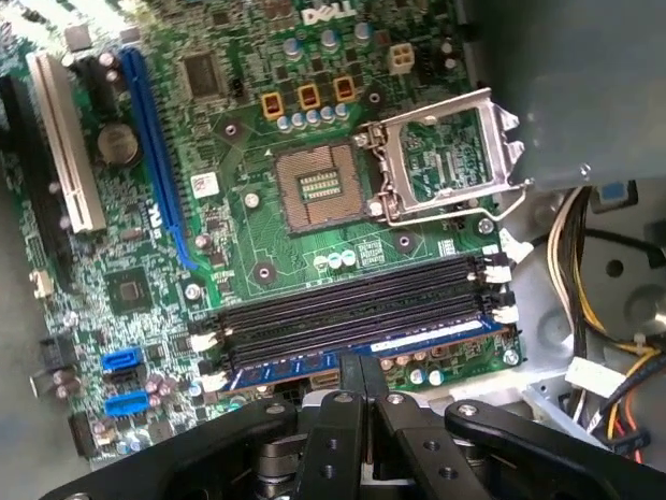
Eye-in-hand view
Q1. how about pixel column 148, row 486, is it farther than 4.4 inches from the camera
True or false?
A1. false

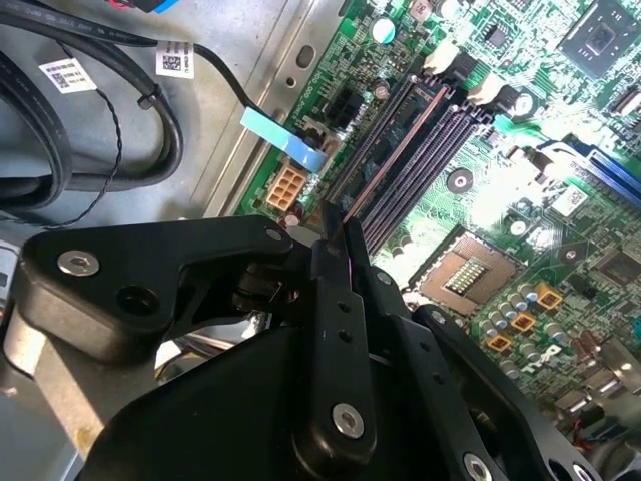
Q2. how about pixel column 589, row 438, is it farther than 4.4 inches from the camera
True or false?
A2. true

